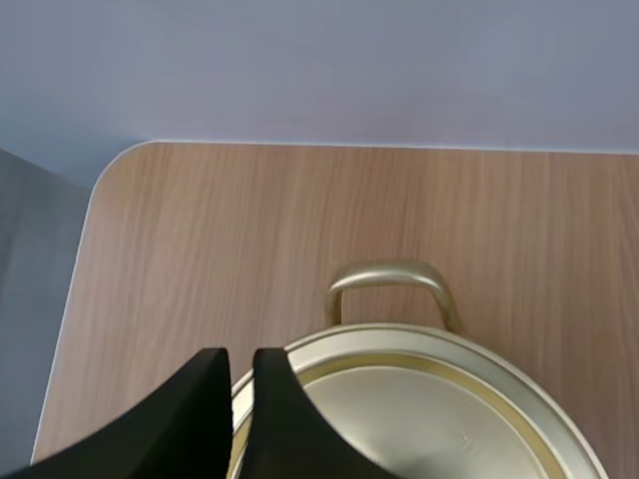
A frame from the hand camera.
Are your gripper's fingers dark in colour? Yes, they're black.
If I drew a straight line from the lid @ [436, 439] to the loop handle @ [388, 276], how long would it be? 68 mm
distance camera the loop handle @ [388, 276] 207 mm
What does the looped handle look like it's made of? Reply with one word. Metal
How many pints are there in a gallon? Eight pints
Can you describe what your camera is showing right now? My dark gripper fingers are over a round, gold-coloured object with a looped handle, resting on a wood-grain tabletop with a rounded corner.
